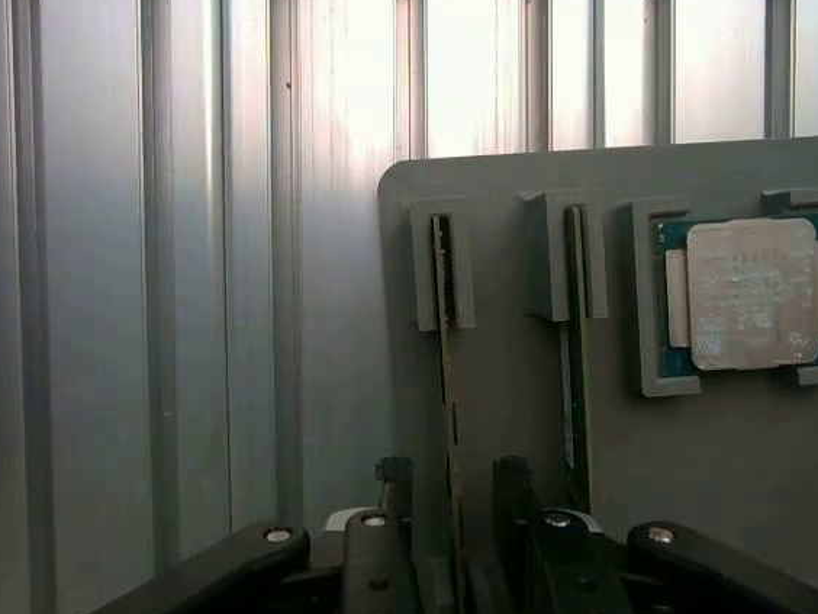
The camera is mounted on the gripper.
Operator: distance from camera to the square silver processor chip?
Options: 7cm | 16cm | 3cm | 2cm
Robot: 16cm
Operator: What does the square silver processor chip measure across?
Options: 2cm | 4cm
Robot: 4cm
